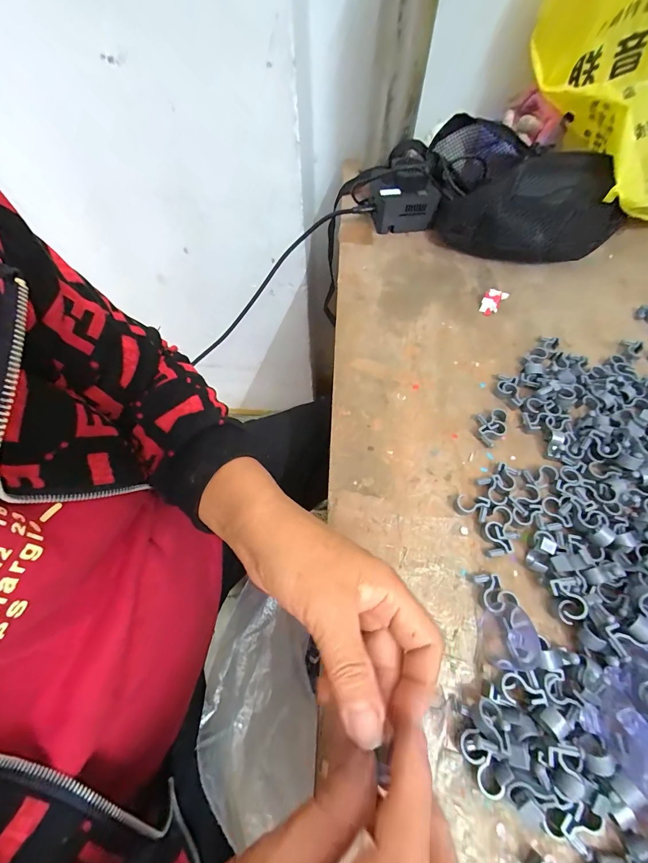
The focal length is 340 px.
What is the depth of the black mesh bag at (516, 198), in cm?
43.0
